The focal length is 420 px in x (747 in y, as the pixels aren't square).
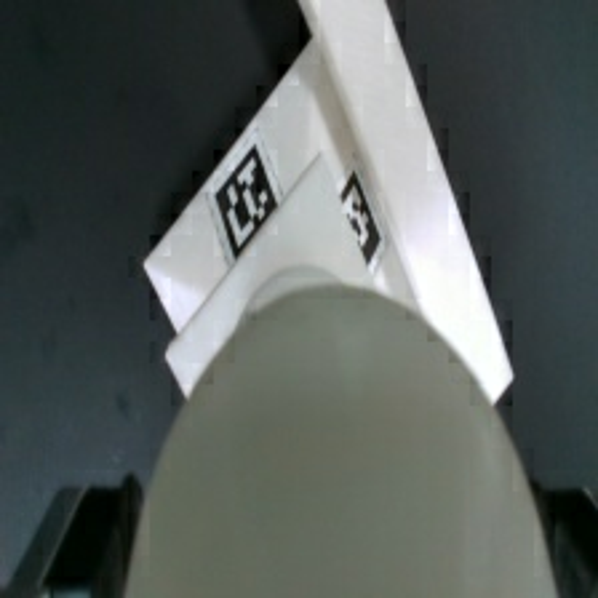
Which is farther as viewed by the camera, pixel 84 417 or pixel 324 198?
pixel 84 417

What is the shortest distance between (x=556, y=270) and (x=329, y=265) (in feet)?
0.423

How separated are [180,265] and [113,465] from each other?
0.067m

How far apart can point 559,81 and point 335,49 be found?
0.105 meters

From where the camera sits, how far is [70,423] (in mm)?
187

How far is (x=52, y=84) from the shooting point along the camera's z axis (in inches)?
6.58

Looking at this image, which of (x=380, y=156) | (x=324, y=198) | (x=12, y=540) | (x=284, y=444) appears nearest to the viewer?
(x=284, y=444)

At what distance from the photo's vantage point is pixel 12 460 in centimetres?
18.8

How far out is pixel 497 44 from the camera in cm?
17.7

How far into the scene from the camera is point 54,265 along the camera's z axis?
0.177 meters

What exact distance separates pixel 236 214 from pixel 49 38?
3.25 inches

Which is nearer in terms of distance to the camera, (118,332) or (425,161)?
(425,161)

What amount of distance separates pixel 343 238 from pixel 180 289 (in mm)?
77

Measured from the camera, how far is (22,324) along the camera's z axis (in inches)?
7.07

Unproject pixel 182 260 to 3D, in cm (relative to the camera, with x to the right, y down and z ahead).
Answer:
(-4.8, -0.8, 16.8)

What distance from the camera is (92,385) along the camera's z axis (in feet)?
0.609

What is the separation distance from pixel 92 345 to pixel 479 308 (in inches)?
6.35

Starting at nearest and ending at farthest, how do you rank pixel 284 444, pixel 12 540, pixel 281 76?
pixel 284 444, pixel 281 76, pixel 12 540

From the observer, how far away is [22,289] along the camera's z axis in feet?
0.583

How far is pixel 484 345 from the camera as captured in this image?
0.549 feet

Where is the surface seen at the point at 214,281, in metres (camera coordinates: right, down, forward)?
(-0.034, -0.003, 0.163)

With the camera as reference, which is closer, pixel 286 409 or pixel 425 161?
pixel 286 409

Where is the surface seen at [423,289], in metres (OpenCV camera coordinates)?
(0.046, -0.001, 0.162)
